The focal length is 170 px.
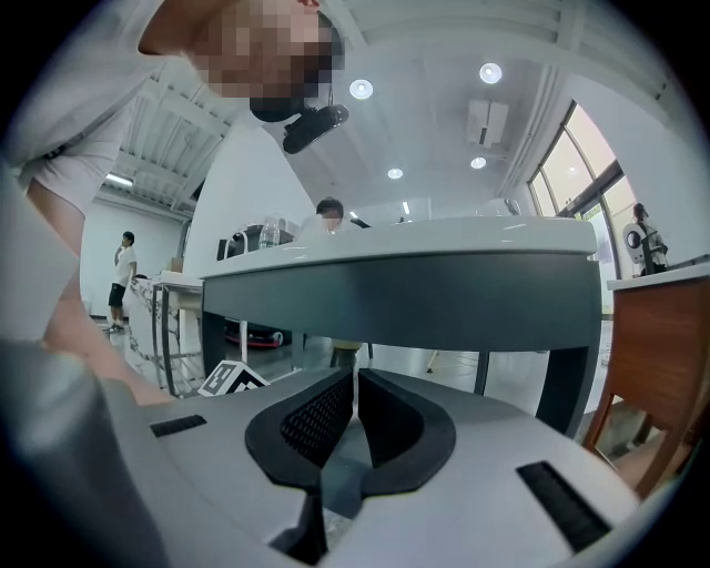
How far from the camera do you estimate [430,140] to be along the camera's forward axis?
3.906m

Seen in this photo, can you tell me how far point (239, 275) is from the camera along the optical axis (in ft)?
0.787

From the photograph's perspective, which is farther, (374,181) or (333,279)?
(374,181)

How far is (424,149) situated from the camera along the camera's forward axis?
4222 mm

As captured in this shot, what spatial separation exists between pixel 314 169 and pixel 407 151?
3171 millimetres

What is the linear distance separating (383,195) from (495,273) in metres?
6.942

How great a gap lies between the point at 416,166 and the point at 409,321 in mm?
6576

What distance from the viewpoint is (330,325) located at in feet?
0.520

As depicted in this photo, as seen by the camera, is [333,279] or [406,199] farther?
[406,199]

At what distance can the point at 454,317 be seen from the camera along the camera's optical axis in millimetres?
113

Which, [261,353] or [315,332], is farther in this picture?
[261,353]

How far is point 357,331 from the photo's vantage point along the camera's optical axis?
145mm

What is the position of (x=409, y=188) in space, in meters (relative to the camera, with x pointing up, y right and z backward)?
(3.691, 1.973, -5.562)

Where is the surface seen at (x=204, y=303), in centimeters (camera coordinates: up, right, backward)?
(-4.0, -36.4, -31.5)

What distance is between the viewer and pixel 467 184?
4.807 m

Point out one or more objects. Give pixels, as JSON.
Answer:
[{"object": "wooden cabinet", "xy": [660, 356]}]

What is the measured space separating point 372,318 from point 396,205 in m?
7.098

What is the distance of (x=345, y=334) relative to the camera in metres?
0.151
